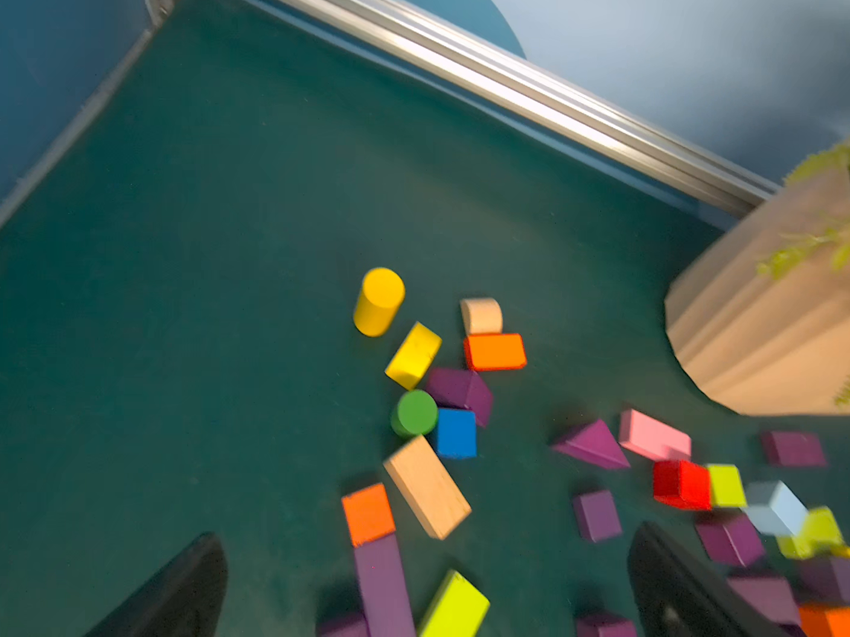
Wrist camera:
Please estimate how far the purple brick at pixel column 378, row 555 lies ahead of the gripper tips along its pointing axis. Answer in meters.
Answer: Looks like 0.107 meters.
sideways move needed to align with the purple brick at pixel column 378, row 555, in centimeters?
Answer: My estimate is 3.0 centimeters to the left.
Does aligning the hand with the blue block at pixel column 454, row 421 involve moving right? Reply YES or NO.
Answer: YES
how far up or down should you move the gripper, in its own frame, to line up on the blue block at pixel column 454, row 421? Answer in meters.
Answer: The up/down offset of the blue block at pixel column 454, row 421 from the tool axis, in the gripper's own frame, is 0.117 meters down.
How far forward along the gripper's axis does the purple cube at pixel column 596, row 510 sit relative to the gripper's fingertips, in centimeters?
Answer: About 15.3 centimeters.
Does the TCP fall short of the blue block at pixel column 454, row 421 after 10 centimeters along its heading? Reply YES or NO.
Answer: YES
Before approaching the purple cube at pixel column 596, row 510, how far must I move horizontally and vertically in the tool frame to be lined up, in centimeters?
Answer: Move 13.4 centimeters to the right and 18.7 centimeters down.
